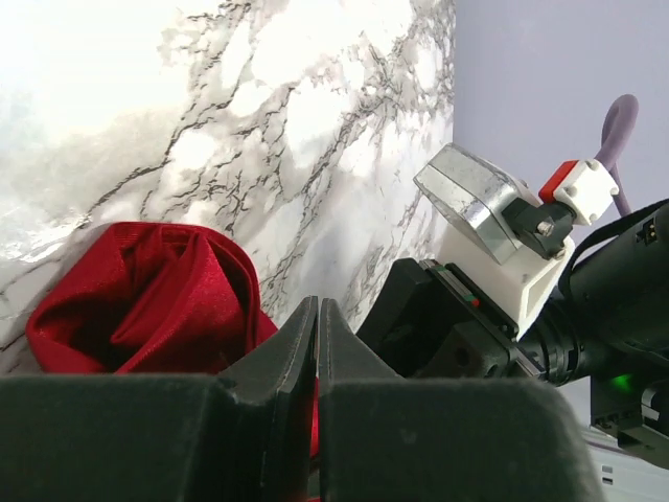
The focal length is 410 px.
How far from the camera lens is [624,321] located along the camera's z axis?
0.633 feet

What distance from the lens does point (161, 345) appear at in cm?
10.6

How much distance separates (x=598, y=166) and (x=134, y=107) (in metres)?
0.158

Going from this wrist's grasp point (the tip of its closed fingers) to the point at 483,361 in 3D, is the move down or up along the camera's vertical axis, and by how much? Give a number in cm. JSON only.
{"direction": "down", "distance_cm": 2.2}

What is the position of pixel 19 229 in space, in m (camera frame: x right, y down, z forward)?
(-0.077, -0.006, 0.098)

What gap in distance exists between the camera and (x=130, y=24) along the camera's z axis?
117mm

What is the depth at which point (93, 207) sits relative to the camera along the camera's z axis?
0.374 feet

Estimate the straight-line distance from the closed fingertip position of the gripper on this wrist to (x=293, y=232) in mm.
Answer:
74

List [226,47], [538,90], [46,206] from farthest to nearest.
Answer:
1. [538,90]
2. [226,47]
3. [46,206]

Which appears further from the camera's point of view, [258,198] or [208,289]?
[258,198]

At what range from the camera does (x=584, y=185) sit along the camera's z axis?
0.145 m

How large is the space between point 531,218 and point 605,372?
0.512 ft

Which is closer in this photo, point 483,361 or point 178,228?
point 178,228

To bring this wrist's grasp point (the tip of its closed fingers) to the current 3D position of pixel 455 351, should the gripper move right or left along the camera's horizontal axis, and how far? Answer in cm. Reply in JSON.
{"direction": "right", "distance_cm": 5.5}

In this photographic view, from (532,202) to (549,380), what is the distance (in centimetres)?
10.8

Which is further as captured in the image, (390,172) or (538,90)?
(538,90)

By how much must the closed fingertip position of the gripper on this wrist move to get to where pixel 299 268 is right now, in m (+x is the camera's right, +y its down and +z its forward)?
(-0.014, -0.012, 0.077)

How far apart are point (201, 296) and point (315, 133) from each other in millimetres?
135

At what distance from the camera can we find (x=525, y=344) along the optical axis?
20.2 cm

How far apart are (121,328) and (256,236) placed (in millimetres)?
82

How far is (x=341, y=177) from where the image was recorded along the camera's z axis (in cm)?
26.0

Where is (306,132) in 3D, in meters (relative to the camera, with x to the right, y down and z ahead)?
(-0.016, -0.065, 0.214)

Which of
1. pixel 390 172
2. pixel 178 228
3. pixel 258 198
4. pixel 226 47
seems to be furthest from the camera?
pixel 390 172

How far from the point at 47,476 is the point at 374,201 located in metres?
0.300

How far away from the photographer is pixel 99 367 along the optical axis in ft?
0.342

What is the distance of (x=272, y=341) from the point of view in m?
0.100

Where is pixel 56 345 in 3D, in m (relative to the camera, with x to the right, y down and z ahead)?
(-0.070, 0.022, 0.101)
